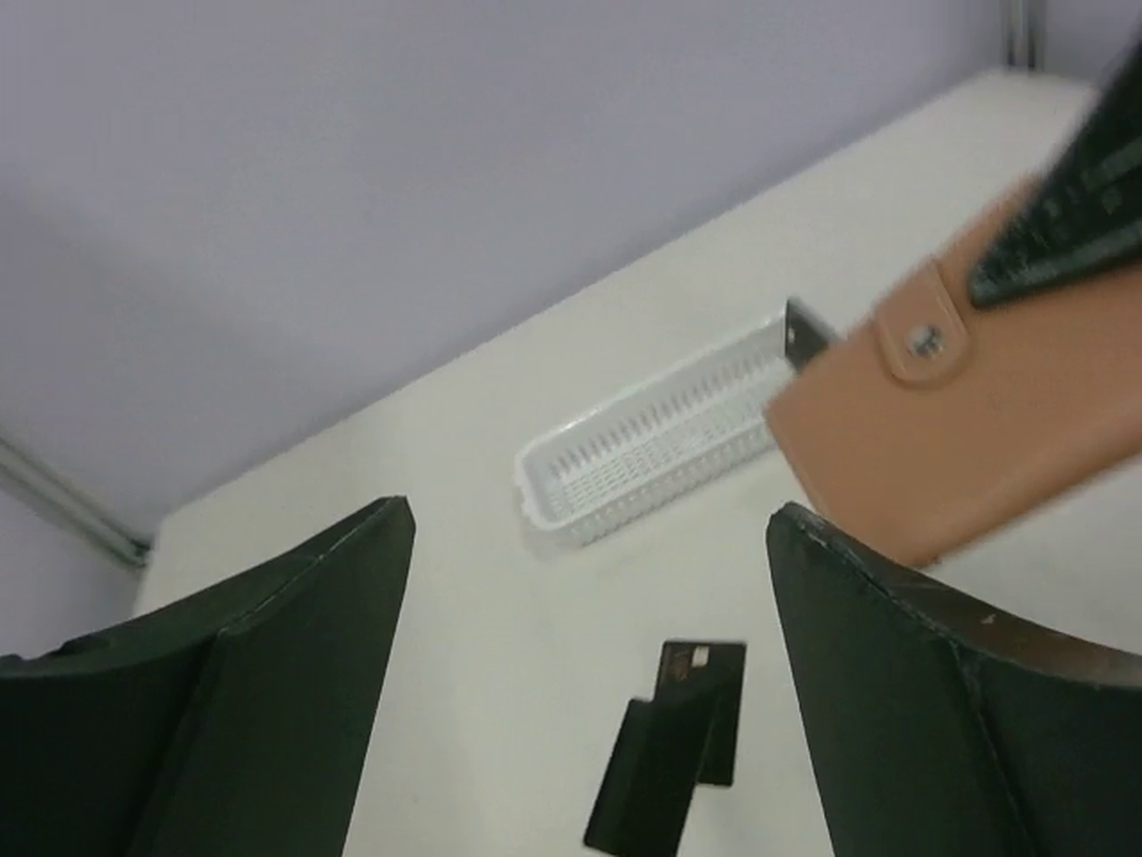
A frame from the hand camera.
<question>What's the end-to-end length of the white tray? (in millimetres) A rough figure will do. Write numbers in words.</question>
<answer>two hundred forty-two millimetres</answer>
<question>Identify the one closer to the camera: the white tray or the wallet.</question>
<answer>the wallet</answer>
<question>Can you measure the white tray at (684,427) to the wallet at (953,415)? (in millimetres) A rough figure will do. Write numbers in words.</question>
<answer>three hundred eighty-eight millimetres</answer>
